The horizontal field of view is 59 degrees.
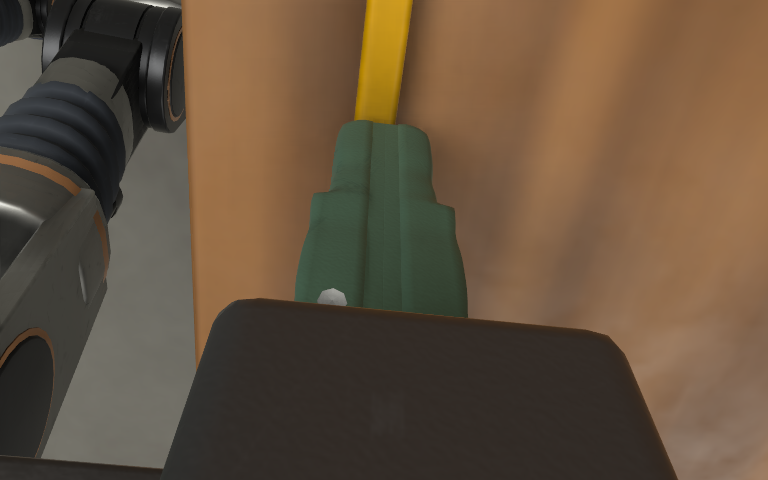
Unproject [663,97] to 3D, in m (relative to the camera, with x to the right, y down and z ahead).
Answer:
(0.069, -0.035, 0.169)

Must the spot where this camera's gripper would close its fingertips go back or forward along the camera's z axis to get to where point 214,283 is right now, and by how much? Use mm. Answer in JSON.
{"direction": "forward", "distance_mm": 34}

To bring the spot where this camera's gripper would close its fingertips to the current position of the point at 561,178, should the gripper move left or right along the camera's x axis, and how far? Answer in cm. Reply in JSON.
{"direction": "right", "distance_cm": 4.8}

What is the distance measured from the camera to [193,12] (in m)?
0.159

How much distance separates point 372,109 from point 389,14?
2.2cm

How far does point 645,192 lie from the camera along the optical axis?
184 mm

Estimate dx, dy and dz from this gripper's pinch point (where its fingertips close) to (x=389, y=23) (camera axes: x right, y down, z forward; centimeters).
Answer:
(0.2, -2.7, -1.7)

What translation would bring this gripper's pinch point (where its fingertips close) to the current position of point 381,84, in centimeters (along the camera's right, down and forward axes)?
(0.0, -1.5, -1.0)

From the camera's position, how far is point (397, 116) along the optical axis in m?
0.172

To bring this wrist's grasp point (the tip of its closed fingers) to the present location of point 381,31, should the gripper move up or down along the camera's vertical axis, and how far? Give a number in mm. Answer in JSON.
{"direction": "up", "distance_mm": 25}

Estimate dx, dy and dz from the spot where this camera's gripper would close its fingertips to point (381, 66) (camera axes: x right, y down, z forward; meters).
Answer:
(0.000, -0.018, -0.012)

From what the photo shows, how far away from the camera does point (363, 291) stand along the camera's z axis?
0.105 metres

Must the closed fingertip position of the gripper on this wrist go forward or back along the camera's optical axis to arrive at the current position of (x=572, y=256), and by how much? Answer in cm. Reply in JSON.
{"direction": "forward", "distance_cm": 2.8}

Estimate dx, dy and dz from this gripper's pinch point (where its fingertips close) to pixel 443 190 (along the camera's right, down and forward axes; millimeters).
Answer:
(17, 8, 17)

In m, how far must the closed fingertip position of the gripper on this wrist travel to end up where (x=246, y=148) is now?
0.037

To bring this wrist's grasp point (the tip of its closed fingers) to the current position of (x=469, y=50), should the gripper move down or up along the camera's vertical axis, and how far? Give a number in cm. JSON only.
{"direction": "up", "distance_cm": 2.4}

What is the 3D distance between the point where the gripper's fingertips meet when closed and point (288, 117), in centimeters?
2.6

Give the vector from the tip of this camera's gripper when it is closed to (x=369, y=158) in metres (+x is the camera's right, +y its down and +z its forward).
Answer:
(-0.002, 0.004, -0.023)
